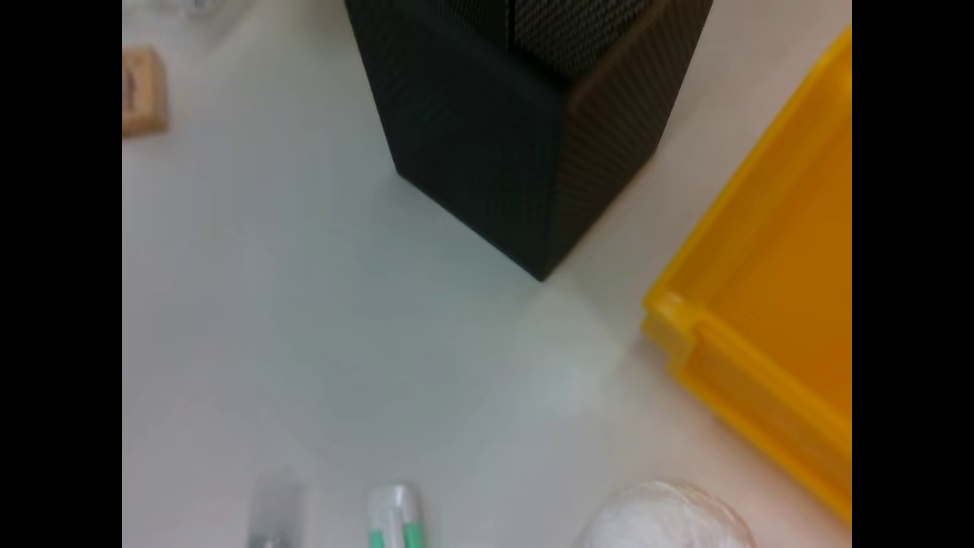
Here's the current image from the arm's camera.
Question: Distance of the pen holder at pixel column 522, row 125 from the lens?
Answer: Approximately 0.161 meters

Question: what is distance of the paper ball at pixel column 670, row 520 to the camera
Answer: Approximately 0.213 meters

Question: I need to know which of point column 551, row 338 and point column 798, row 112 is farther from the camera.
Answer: Point column 551, row 338

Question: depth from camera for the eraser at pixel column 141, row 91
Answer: Approximately 0.262 meters

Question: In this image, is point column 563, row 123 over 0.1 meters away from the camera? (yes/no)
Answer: Yes

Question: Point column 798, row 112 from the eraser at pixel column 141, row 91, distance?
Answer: Approximately 0.232 meters

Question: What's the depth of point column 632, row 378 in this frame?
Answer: Approximately 0.234 meters

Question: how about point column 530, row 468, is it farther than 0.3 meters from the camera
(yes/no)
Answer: No

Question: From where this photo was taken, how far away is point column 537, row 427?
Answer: Approximately 0.229 meters

